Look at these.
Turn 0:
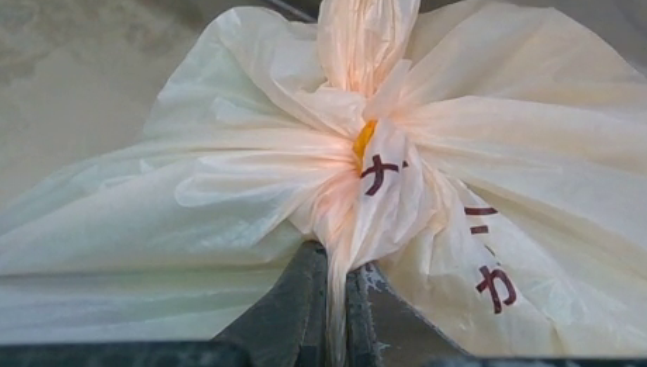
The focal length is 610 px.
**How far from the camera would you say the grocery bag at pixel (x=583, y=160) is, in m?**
0.153 metres.

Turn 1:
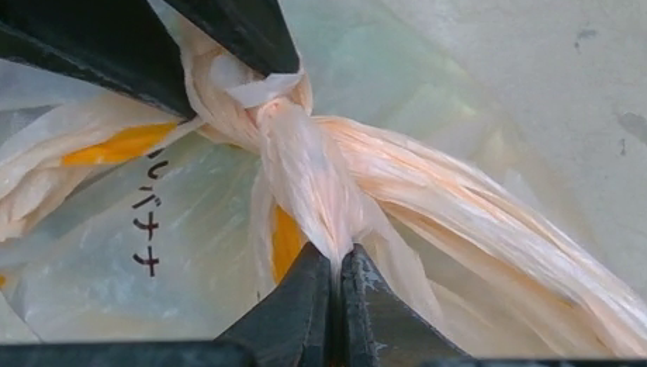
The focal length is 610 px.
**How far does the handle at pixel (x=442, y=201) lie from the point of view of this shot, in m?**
0.158 metres.

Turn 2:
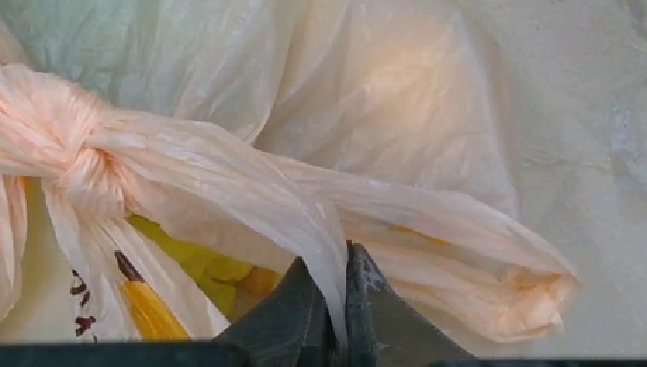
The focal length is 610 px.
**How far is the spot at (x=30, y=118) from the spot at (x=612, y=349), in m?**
0.251 metres.

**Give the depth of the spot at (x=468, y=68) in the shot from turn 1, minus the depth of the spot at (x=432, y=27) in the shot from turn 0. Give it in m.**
0.193 metres.

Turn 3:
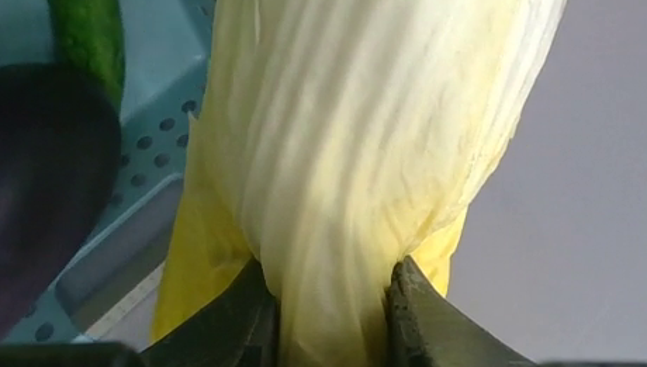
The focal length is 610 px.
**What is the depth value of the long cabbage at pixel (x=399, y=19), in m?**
0.098 metres.

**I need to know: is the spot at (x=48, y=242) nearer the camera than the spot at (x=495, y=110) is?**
No.

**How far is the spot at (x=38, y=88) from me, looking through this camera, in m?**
0.241 metres.

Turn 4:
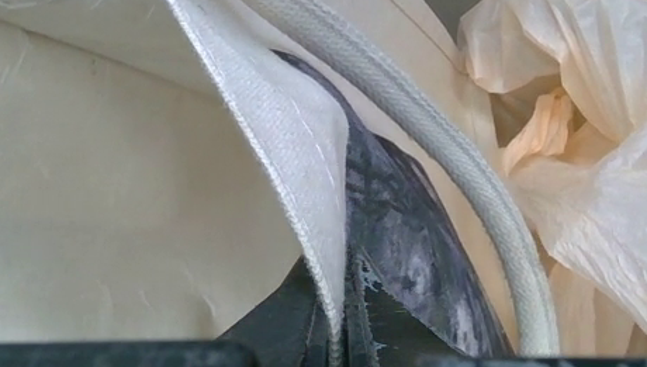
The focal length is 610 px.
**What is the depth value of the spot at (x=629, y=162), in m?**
0.226 metres.

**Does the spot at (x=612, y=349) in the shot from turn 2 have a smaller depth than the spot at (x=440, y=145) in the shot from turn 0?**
No.

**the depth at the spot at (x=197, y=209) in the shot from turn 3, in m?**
0.127 metres.

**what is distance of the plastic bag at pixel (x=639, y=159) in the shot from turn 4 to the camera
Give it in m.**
0.228 metres.

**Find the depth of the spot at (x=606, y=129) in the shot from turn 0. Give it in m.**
0.154 metres.

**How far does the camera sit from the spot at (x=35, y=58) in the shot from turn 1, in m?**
0.150 metres.

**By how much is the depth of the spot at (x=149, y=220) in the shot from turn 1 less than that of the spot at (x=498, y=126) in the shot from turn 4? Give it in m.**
0.150 metres.

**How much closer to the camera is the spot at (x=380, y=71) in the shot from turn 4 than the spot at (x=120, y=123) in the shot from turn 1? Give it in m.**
0.069 metres.

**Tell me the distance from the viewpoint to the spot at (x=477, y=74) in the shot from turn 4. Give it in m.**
0.352 metres.

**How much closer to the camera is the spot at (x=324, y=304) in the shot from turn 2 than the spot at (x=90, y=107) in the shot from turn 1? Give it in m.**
0.093 metres.

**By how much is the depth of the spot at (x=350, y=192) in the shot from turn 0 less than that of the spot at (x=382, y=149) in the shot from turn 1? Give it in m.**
0.025 metres.

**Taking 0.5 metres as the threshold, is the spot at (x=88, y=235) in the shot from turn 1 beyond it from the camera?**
No.

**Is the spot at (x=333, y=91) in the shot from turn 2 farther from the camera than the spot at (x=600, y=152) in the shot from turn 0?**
Yes.

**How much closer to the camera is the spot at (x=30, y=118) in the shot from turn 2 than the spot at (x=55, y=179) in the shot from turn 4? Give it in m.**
0.147 metres.

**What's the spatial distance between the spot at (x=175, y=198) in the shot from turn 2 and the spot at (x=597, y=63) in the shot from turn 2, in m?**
0.217 metres.

